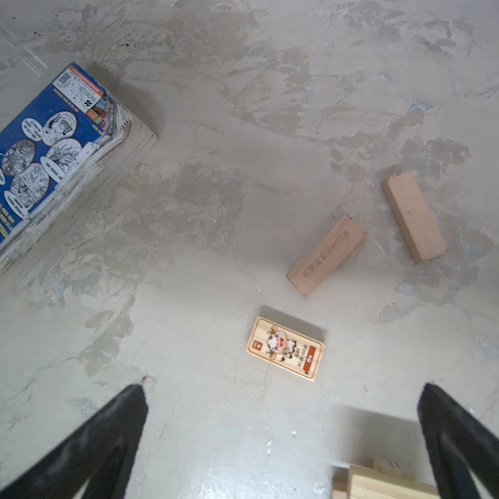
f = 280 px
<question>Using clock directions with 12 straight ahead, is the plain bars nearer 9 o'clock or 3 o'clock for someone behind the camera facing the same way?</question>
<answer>3 o'clock</answer>
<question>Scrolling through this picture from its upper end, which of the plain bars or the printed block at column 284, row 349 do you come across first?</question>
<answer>The plain bars</answer>
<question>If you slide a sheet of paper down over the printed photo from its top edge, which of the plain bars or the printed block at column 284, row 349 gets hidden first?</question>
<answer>The plain bars</answer>
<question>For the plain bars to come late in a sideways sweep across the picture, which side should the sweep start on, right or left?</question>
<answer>Left</answer>
